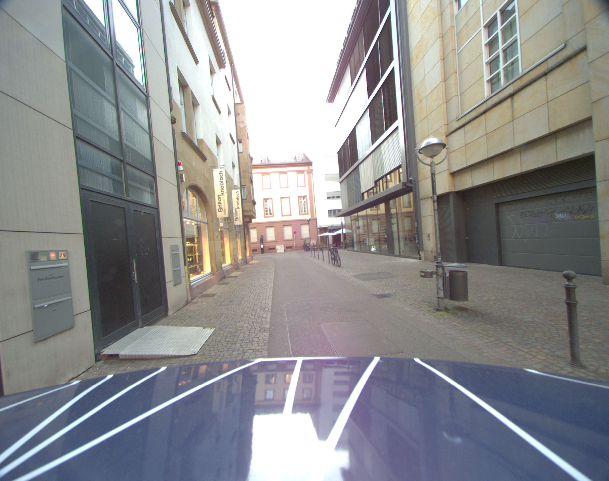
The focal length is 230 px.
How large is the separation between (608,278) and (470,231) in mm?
4598

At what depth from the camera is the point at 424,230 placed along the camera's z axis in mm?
11444

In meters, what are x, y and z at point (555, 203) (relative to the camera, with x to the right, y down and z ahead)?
(7.20, -1.06, 6.71)

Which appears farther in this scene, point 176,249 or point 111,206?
point 176,249

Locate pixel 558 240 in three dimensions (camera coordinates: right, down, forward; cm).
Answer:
(731, 0, 670)

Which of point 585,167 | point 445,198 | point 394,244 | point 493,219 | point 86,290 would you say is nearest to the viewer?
point 86,290

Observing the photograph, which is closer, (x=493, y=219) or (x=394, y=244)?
(x=493, y=219)

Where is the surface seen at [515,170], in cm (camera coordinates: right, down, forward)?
(653, -217, 721)

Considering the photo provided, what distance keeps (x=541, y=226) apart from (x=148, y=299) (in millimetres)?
10766

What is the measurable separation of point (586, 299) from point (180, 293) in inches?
360

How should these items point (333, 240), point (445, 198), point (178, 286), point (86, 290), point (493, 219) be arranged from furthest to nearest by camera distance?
1. point (333, 240)
2. point (445, 198)
3. point (493, 219)
4. point (178, 286)
5. point (86, 290)

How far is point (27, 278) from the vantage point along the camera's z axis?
88.8 inches

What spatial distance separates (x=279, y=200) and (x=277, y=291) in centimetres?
2887

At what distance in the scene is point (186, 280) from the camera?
643 centimetres

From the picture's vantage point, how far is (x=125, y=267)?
3.81 m

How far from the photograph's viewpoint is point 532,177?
7.16m

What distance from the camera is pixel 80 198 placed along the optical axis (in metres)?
3.03

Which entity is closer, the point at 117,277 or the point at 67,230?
the point at 67,230

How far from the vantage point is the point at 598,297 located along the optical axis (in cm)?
501

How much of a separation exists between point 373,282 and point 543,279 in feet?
15.4

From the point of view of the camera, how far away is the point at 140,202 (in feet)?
15.6

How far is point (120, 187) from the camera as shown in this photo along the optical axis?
4730mm

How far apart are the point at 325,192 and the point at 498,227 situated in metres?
28.9
